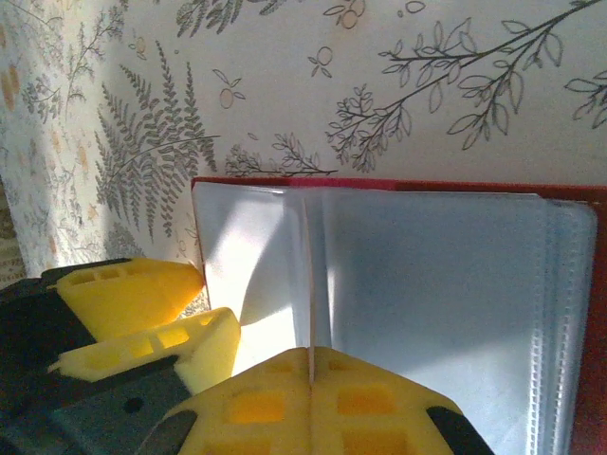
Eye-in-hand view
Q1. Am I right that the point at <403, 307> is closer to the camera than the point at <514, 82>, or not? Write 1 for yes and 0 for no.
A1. 0

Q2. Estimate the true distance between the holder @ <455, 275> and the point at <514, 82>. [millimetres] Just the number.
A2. 47

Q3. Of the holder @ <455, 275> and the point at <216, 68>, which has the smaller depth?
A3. holder @ <455, 275>

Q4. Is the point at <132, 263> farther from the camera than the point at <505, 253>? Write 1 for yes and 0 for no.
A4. 1

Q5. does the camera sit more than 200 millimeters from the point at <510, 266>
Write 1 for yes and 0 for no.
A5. 0

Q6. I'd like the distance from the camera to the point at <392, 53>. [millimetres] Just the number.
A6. 101

